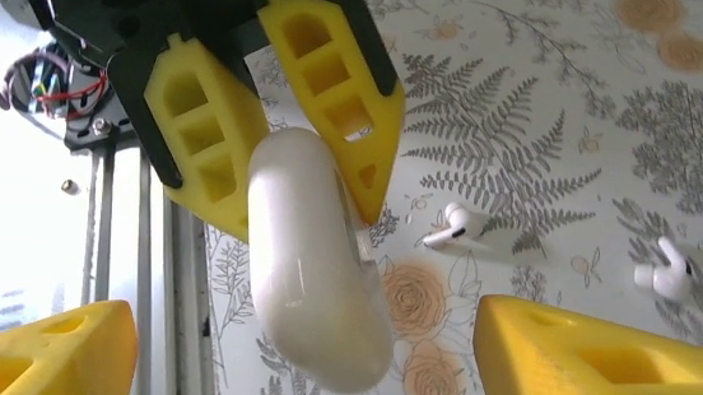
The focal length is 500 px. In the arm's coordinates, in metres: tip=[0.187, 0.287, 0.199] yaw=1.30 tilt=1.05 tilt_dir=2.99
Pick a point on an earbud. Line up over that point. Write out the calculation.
Earbud: pixel (670, 280)
Spot straight below the gripper: (305, 323)
Error right in the image ≈ 0.140 m
Error up in the image ≈ 0.047 m
Image right, in the arm's axes = (cos(yaw), sin(yaw)) = (cos(1.30), sin(1.30)) = (0.267, 0.964)
Image up, in the arm's axes = (-sin(yaw), cos(yaw)) = (-0.964, 0.267)
Move = error right × image right + error up × image up = 0.140 × (0.267, 0.964) + 0.047 × (-0.964, 0.267) = (-0.008, 0.148) m
Goal = tip + move = (0.187, 0.287) + (-0.008, 0.148) = (0.179, 0.435) m
Distance to move = √((-0.008)² + 0.148²) = 0.148 m
Already lined up (within 0.02 m)? 0.148 ≥ 0.02, so no
